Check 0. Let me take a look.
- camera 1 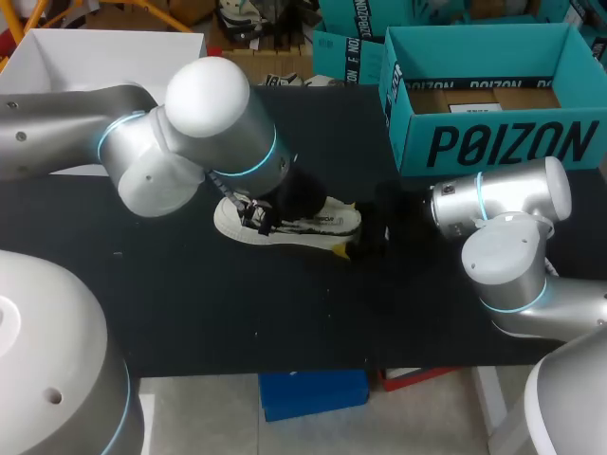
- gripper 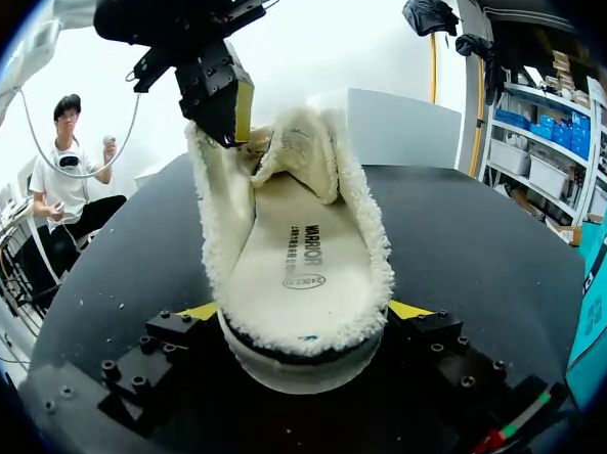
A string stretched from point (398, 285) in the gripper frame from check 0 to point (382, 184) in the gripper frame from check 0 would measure 19.5 centimeters.
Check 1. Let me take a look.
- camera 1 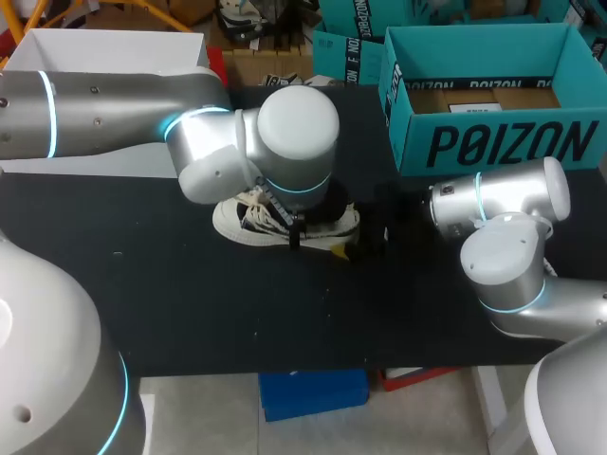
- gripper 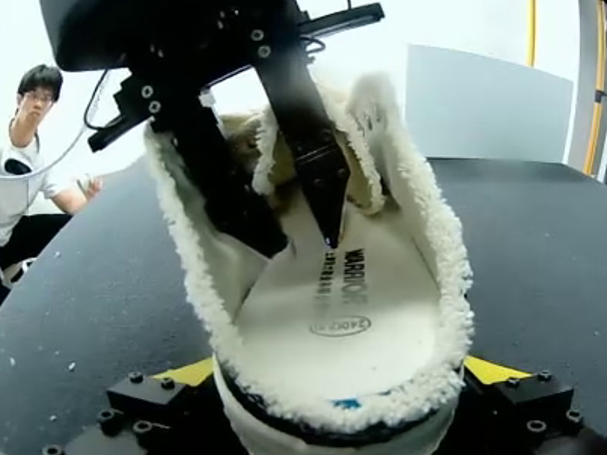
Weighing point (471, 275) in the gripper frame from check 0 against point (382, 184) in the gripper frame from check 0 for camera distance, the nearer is point (471, 275) in the gripper frame from check 0.
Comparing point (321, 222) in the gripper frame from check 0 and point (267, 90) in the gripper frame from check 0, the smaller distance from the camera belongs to point (321, 222) in the gripper frame from check 0.
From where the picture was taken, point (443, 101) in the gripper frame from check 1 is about 33.1 centimeters away.
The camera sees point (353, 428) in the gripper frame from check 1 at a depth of 5.1 centimeters.
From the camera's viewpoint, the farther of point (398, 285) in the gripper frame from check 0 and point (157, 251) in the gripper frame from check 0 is point (157, 251) in the gripper frame from check 0.
